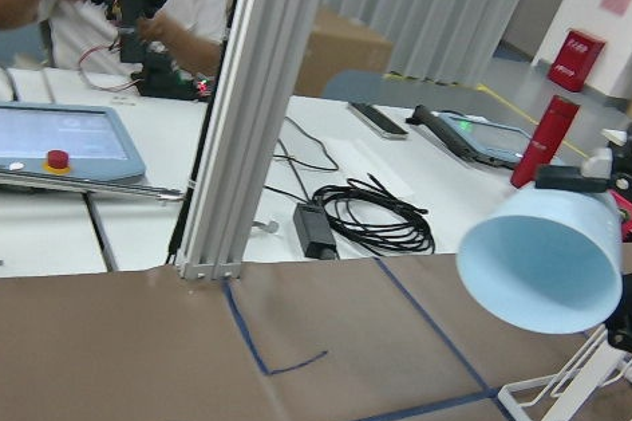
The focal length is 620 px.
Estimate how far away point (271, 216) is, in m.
0.98
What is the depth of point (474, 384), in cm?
68.4
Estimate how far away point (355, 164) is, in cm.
124.9
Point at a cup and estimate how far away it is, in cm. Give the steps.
Position in the image: (538, 263)
Opposite edges: (459, 246), (618, 269)
Size in the image = √((618 - 459)² + (269 - 246)²) = 161 px
Actual size ≈ 9.3 cm
Distance = focal length × actual size / size in the image = 620 × 9.3 / 161 = 35.8 cm
